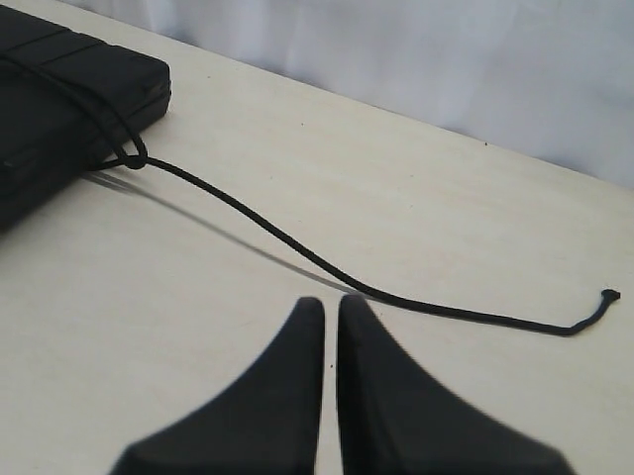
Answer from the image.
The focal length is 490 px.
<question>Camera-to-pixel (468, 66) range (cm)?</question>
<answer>roughly 66.0 cm</answer>
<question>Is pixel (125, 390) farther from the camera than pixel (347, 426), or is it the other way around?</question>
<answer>pixel (125, 390)</answer>
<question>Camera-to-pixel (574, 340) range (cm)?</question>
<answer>roughly 42.4 cm</answer>
